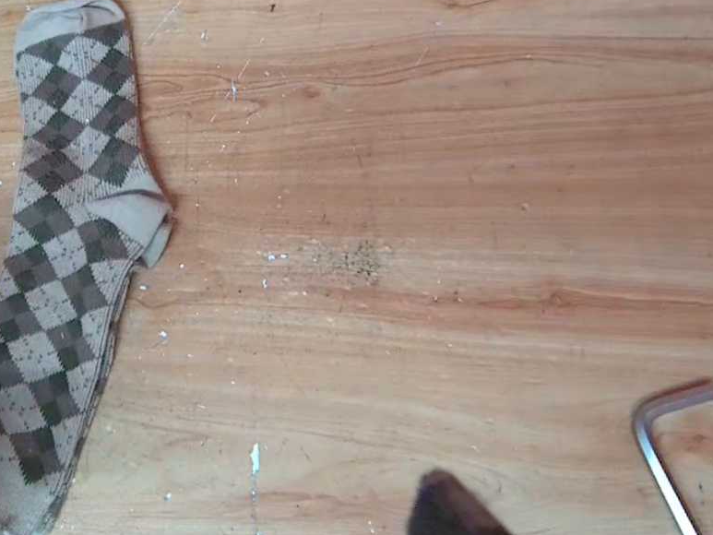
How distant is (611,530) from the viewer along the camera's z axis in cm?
32.6

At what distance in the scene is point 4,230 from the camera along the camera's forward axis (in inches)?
13.63

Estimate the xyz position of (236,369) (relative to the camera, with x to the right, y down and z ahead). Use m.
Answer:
(-0.065, 0.050, 0.333)

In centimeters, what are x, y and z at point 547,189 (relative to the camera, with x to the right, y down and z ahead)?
(9.1, -4.0, 35.7)

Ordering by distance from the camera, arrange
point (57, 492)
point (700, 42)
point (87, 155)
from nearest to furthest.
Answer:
point (57, 492) → point (87, 155) → point (700, 42)

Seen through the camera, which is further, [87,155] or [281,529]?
[87,155]

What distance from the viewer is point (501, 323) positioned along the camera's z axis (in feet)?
1.12

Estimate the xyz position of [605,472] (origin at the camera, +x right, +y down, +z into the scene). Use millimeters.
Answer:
(99, 79, 331)

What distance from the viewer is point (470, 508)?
0.316 ft

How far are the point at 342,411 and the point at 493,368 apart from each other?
0.07 m

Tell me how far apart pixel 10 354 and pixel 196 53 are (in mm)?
205

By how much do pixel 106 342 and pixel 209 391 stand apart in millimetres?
62

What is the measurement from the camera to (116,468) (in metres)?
0.32

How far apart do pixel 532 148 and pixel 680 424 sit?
12.9cm

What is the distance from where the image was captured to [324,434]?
328 mm

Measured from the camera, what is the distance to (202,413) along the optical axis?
328 millimetres

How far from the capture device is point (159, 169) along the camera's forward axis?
356 millimetres

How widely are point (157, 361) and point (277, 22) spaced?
20.5 centimetres

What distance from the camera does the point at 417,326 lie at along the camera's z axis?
340 mm

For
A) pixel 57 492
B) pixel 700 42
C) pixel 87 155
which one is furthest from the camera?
pixel 700 42

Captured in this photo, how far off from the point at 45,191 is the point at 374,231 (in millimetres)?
194

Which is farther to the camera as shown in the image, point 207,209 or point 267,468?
point 207,209

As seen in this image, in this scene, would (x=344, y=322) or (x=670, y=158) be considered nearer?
(x=344, y=322)
